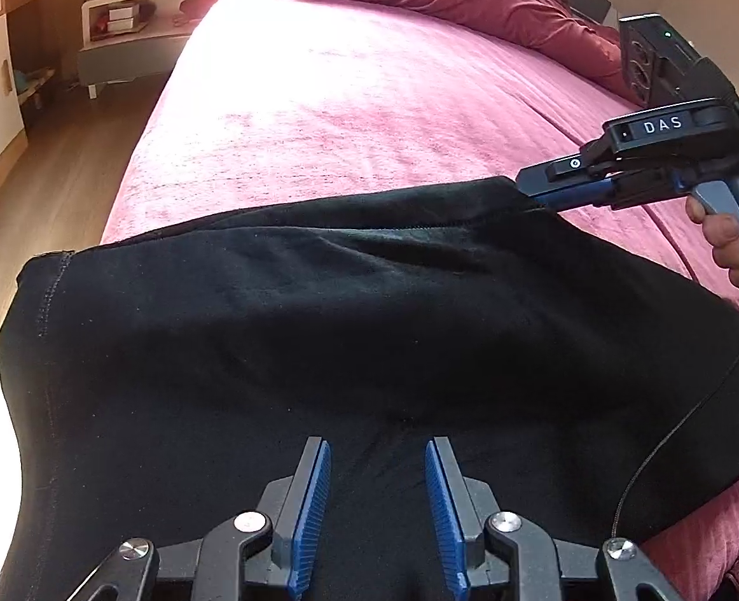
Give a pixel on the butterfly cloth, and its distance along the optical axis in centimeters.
can't see any butterfly cloth
Do you see a pink bed anywhere? Answer yes or no.
yes
At what distance from the camera does the wood floor appear? (in centimeters)
about 87.7 centimeters
